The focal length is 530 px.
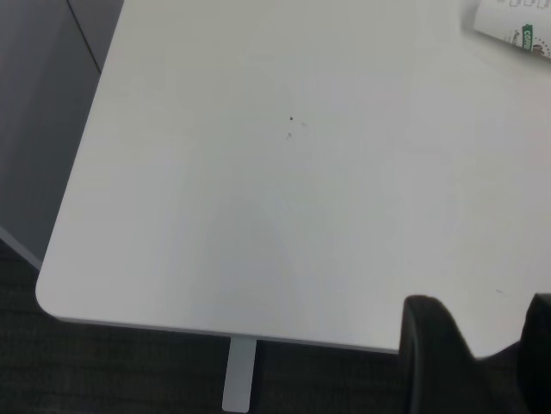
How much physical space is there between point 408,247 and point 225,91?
0.255 meters

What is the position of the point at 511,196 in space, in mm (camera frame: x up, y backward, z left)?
(17, -514, -223)

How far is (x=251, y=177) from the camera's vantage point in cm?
52.8

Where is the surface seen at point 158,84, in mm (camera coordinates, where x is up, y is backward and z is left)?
(140, -579, 134)

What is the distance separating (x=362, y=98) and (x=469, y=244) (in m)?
0.190

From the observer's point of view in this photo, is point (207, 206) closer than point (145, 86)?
Yes

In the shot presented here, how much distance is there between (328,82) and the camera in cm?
57.7

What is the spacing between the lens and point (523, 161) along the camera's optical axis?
530 mm

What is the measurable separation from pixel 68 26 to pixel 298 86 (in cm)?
56.8

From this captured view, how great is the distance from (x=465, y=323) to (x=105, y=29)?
90.9cm

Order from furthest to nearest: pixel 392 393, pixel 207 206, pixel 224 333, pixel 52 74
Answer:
pixel 392 393, pixel 52 74, pixel 207 206, pixel 224 333

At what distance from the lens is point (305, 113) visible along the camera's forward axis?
0.560m

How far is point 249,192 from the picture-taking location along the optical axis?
20.47 inches

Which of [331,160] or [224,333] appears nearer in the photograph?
[224,333]

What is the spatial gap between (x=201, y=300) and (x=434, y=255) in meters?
0.217

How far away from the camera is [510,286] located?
0.475 m

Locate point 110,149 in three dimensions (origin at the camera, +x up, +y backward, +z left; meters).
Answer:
(0.065, -0.544, 0.175)

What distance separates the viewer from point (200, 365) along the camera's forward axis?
1.169 meters

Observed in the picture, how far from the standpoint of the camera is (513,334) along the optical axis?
17.97 inches

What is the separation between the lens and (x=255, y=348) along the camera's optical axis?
1.147m

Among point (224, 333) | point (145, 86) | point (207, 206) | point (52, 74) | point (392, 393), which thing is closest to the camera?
point (224, 333)

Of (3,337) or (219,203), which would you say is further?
(3,337)
